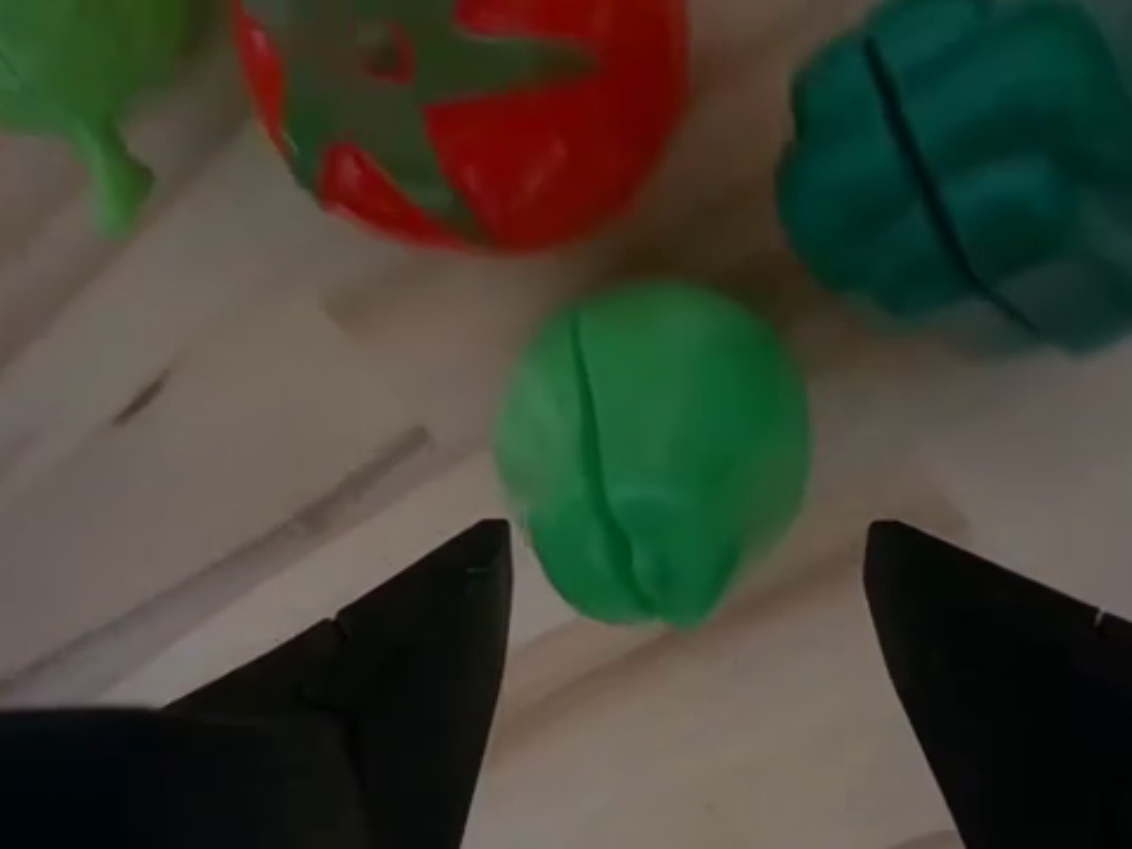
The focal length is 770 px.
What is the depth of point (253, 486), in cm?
16.4
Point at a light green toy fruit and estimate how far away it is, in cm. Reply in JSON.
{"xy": [652, 425], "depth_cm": 9.7}
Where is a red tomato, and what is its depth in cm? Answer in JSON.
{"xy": [548, 149], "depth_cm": 8.2}
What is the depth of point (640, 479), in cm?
9.4
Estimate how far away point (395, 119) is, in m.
0.081
